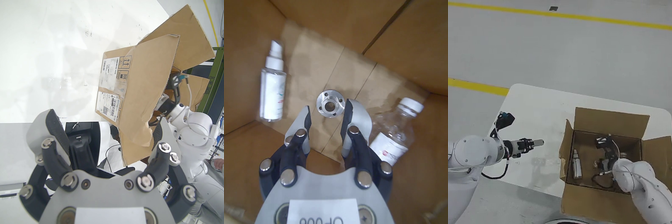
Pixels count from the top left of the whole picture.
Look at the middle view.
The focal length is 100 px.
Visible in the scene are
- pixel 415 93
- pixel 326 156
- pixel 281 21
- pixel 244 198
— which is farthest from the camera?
pixel 326 156

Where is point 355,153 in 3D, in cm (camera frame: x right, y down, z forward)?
(1.3, 3.0, 7.5)

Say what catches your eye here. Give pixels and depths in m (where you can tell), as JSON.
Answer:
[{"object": "white spray bottle", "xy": [273, 93], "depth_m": 0.163}, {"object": "round metal flange", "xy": [330, 104], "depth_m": 0.195}, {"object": "clear plastic bottle", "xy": [395, 135]}]

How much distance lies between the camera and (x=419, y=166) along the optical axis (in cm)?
14.5

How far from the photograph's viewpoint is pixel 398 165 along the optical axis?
0.578 ft

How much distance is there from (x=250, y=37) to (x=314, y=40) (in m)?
0.095

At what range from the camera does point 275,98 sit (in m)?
0.168

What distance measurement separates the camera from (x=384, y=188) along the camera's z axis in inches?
2.46

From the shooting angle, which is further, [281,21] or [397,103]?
[397,103]

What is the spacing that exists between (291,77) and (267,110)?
0.076m

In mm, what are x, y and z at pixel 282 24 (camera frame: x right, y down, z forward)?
(-91, -151, 155)

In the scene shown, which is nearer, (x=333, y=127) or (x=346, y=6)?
(x=346, y=6)

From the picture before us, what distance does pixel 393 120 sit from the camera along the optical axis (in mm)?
162

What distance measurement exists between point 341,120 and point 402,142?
108 millimetres

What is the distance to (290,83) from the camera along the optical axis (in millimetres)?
191

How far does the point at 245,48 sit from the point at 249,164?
0.549ft

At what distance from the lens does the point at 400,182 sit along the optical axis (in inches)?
6.26

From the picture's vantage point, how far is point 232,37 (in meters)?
0.095
